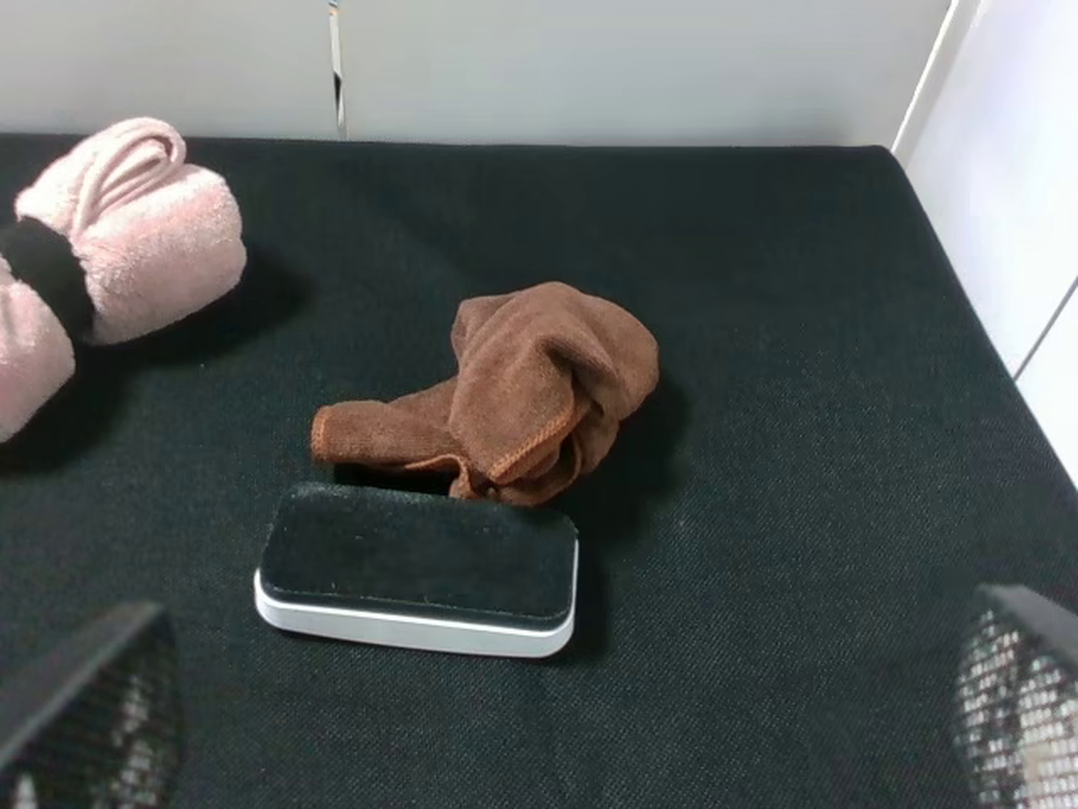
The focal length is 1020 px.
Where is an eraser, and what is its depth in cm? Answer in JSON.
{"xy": [418, 568], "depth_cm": 40.9}
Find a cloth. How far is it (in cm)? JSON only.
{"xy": [524, 393], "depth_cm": 41.4}
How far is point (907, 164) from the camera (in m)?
0.714
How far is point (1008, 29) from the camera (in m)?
0.595
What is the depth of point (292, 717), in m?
0.394
